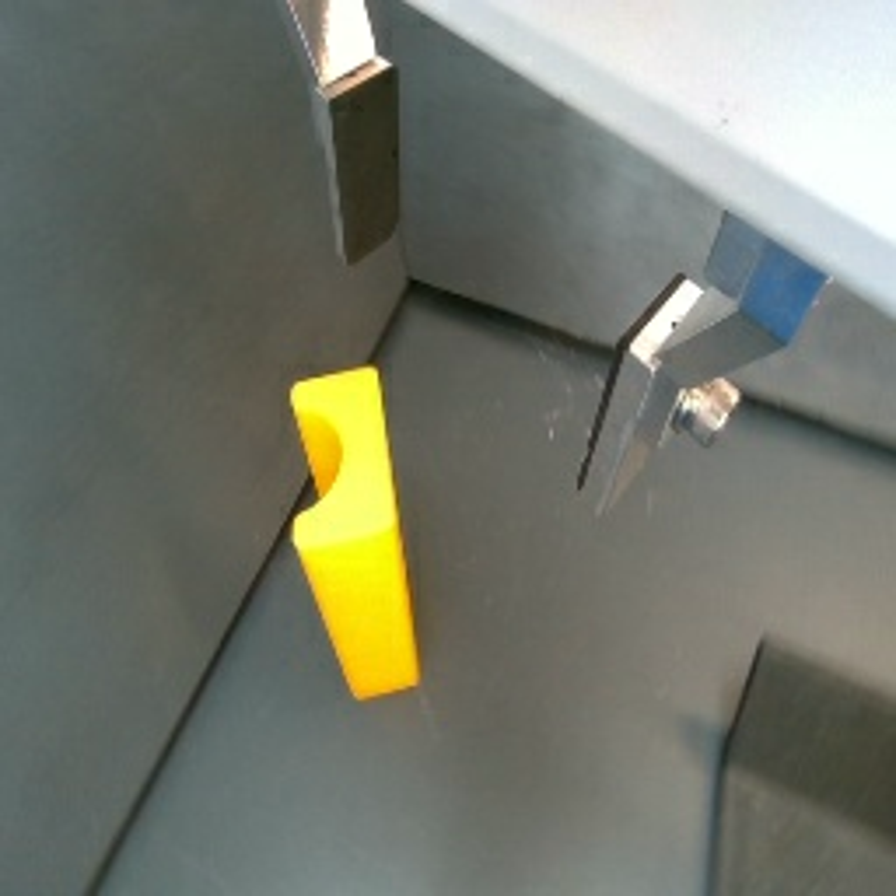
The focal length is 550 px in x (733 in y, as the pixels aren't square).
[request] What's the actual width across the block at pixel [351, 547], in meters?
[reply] 0.028 meters
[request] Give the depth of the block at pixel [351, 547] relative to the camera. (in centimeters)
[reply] 15.7 centimeters
